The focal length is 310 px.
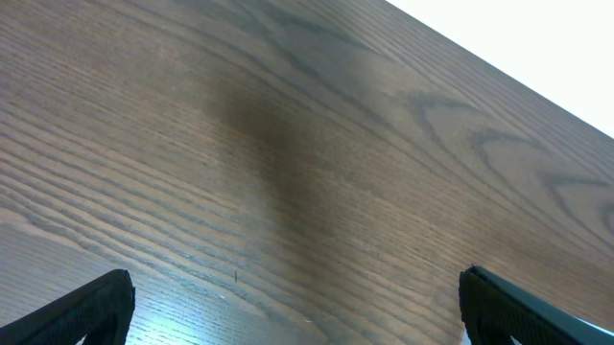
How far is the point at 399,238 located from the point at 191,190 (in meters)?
0.206

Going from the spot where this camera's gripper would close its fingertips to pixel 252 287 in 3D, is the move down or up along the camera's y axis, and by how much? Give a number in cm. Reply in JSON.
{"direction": "down", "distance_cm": 6.7}

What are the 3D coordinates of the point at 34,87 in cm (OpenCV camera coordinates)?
(-22.3, -6.9, 25.0)

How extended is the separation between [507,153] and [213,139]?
1.091 ft

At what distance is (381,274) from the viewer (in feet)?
1.000

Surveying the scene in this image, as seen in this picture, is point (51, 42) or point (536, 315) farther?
point (51, 42)

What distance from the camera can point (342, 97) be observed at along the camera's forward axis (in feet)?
1.050

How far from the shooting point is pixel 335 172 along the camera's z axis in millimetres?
307

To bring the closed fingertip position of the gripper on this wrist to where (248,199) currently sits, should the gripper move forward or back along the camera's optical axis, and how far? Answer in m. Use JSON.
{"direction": "forward", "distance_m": 0.187}

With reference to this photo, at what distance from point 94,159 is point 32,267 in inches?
3.61

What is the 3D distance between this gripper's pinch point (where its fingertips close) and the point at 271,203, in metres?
0.194

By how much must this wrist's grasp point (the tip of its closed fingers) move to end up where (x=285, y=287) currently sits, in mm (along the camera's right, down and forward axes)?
(-20, 70, 184)

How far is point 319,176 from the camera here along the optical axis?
0.991 ft

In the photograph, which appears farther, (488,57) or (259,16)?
(488,57)

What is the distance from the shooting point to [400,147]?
0.330 metres

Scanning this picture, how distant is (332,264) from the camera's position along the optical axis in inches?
11.56

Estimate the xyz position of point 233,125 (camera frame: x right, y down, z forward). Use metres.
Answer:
(-0.070, -0.044, 0.287)

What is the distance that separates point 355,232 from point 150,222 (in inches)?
7.25

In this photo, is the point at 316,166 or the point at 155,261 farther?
the point at 316,166

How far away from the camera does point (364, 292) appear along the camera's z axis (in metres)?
0.298

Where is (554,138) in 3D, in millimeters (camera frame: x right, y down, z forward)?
(311, -44, 390)

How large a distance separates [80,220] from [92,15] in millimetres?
177

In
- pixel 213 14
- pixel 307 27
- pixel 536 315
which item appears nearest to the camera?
pixel 536 315

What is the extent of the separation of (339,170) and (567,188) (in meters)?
0.303

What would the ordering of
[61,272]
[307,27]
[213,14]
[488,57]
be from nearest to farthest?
[61,272] → [213,14] → [307,27] → [488,57]

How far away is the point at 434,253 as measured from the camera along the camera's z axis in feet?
1.061

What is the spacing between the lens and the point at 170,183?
0.874ft
